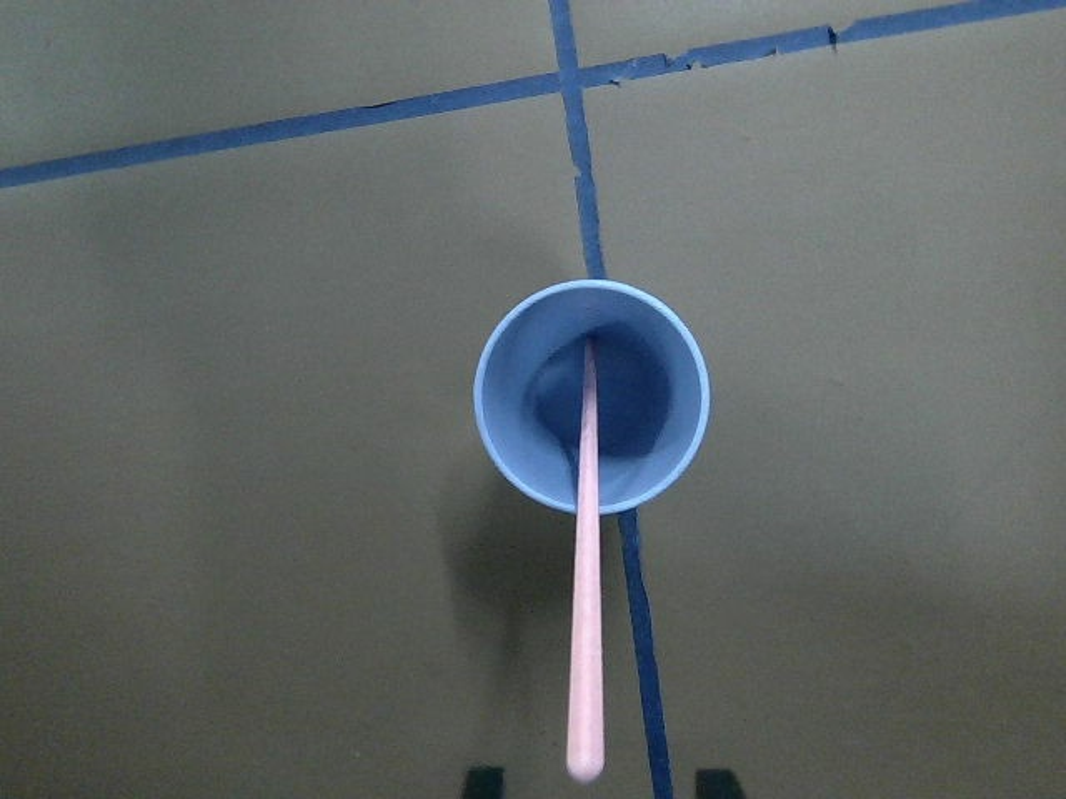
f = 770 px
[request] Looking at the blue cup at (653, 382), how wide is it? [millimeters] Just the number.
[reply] 83
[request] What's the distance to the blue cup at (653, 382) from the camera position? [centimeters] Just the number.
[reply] 35.5
